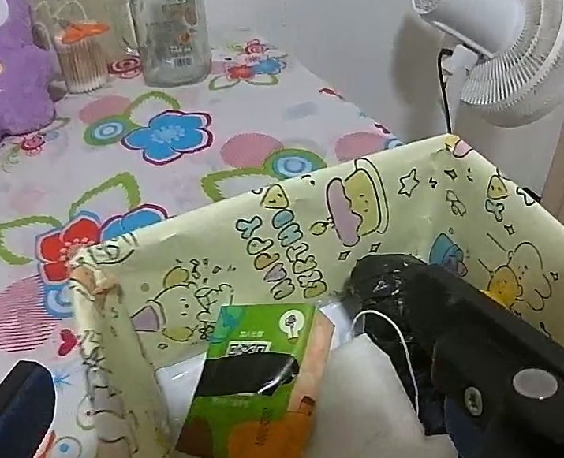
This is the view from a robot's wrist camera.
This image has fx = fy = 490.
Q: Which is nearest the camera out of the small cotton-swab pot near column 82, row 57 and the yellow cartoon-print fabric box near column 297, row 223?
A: The yellow cartoon-print fabric box.
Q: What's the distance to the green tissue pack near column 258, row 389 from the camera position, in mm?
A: 182 millimetres.
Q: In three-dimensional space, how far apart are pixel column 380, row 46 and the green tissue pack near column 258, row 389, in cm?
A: 74.7 centimetres.
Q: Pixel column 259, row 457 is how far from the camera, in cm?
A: 16.7 centimetres.
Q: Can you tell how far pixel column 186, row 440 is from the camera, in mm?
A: 188 millimetres.
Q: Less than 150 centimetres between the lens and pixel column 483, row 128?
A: Yes.
